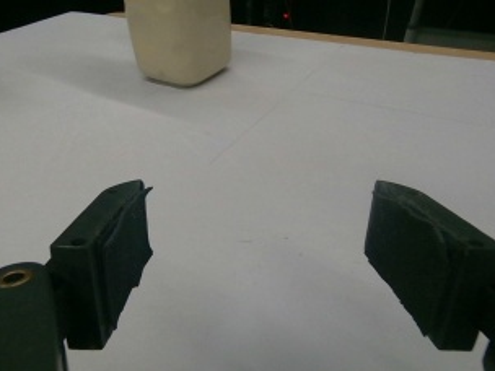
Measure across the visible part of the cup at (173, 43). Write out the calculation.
Actual span ≈ 9.4 cm
Opposite edges: (132, 43), (230, 43)
Apparent span = 230 - 132 = 98 px
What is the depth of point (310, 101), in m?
0.306
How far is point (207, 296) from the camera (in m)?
0.161
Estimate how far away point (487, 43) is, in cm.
123.8
